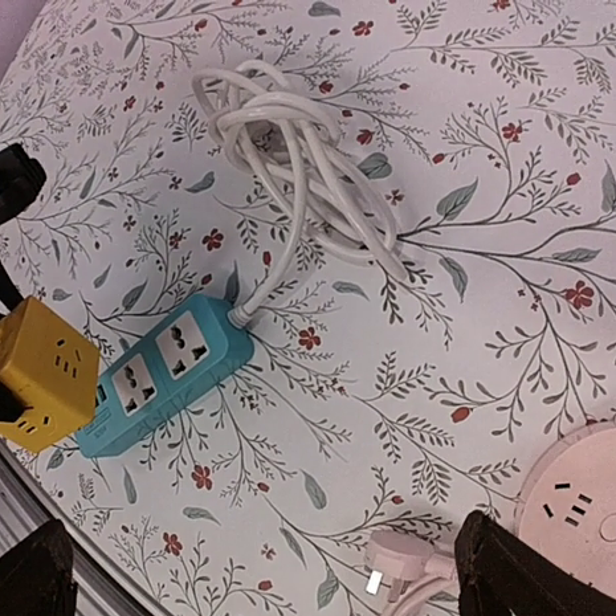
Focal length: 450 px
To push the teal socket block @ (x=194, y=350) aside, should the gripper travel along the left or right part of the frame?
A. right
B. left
B. left
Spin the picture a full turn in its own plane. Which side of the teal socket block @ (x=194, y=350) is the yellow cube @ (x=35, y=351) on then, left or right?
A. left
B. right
A. left
